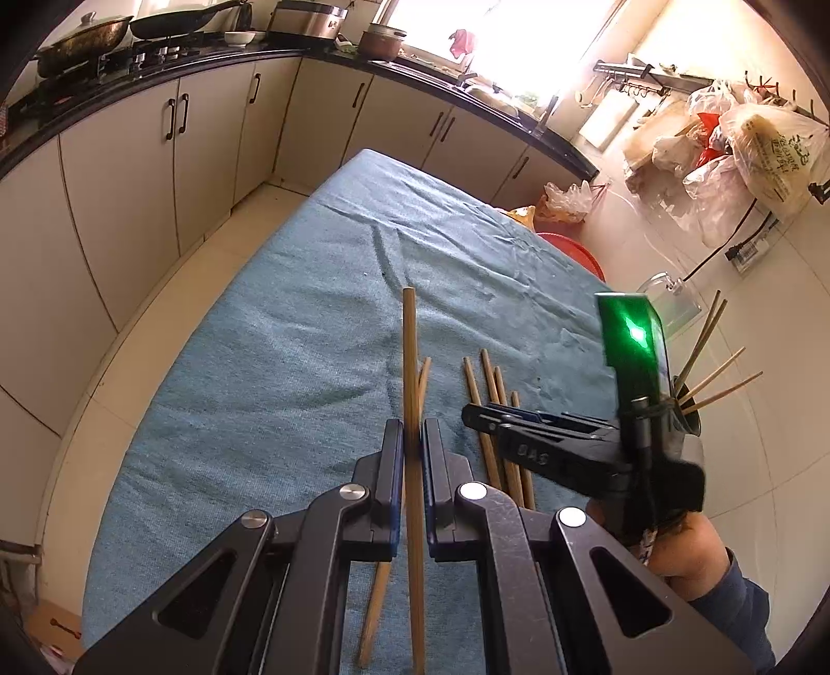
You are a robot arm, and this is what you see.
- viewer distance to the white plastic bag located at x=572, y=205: 1079 mm
